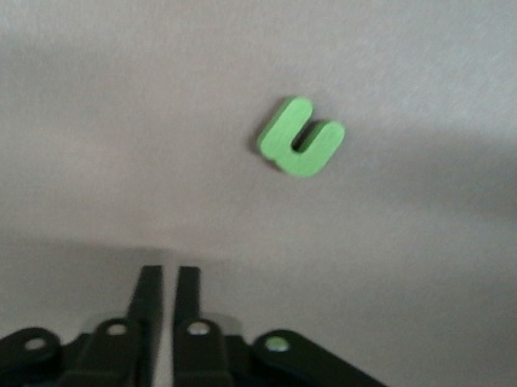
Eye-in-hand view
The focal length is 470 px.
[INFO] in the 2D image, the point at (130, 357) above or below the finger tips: below
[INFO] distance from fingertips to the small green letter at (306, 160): 2.8 in
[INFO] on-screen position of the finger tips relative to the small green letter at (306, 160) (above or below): below
